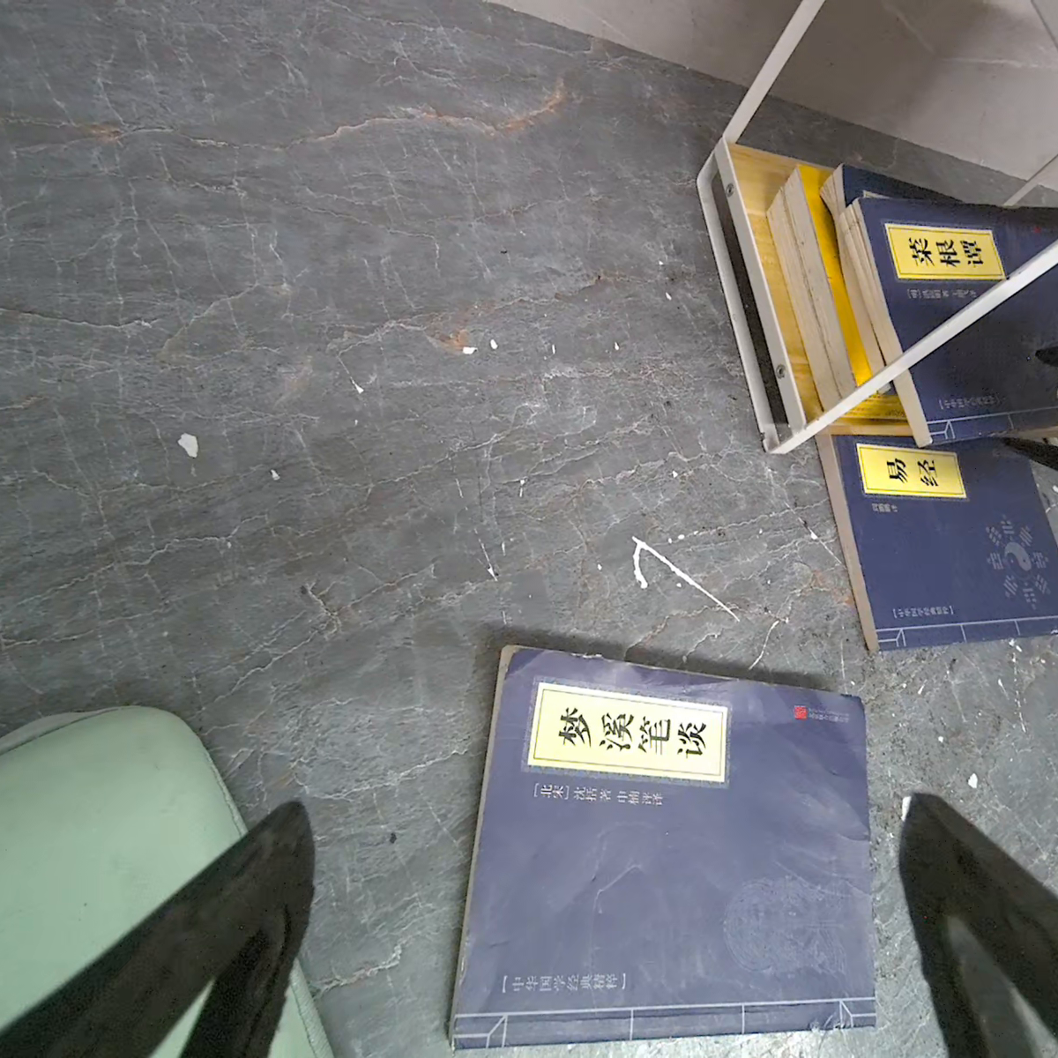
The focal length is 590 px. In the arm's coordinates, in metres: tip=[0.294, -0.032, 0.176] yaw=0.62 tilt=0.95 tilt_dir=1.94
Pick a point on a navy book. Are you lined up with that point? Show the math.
Navy book: at (667, 905)
Where the gripper would land if it went straight down: (468, 822)
Offset right in the image ≈ 0.084 m
Offset up in the image ≈ -0.030 m
Image right, in the arm's axes = (cos(yaw), sin(yaw)) = (cos(0.62), sin(0.62)) = (0.814, 0.581)
Image up, in the arm's axes = (-sin(yaw), cos(yaw)) = (-0.581, 0.814)
Move = offset right × image right + offset up × image up = 0.084 × (0.814, 0.581) + (-0.030) × (-0.581, 0.814) = (0.086, 0.024) m
Goal = tip + move = (0.294, -0.032) + (0.086, 0.024) = (0.380, -0.008) m
Length of the move = √(0.086² + 0.024²) = 0.089 m
Lined up (within 0.02 m)? 0.089 ≥ 0.02, so no
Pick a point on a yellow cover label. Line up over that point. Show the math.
Yellow cover label: at (614, 733)
Where the gripper would land if it went straight down: (468, 822)
Offset right in the image ≈ 0.058 m
Offset up in the image ≈ 0.031 m
Image right, in the arm's axes = (cos(yaw), sin(yaw)) = (cos(0.62), sin(0.62)) = (0.814, 0.581)
Image up, in the arm's axes = (-sin(yaw), cos(yaw)) = (-0.581, 0.814)
Move = offset right × image right + offset up × image up = 0.058 × (0.814, 0.581) + 0.031 × (-0.581, 0.814) = (0.029, 0.059) m
Goal = tip + move = (0.294, -0.032) + (0.029, 0.059) = (0.323, 0.027) m
Length of the move = √(0.029² + 0.059²) = 0.066 m
Lined up before the move (within 0.02 m)? 0.066 ≥ 0.02, so no
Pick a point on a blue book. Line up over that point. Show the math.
Blue book: at (949, 548)
Where the gripper would land if it went straight down: (468, 822)
Offset right in the image ≈ 0.288 m
Offset up in the image ≈ 0.140 m
Image right, in the arm's axes = (cos(yaw), sin(yaw)) = (cos(0.62), sin(0.62)) = (0.814, 0.581)
Image up, in the arm's axes = (-sin(yaw), cos(yaw)) = (-0.581, 0.814)
Move = offset right × image right + offset up × image up = 0.288 × (0.814, 0.581) + 0.140 × (-0.581, 0.814) = (0.153, 0.281) m
Goal = tip + move = (0.294, -0.032) + (0.153, 0.281) = (0.447, 0.249) m
Length of the move = √(0.153² + 0.281²) = 0.320 m
Lined up before the move (within 0.02 m)? 0.320 ≥ 0.02, so no
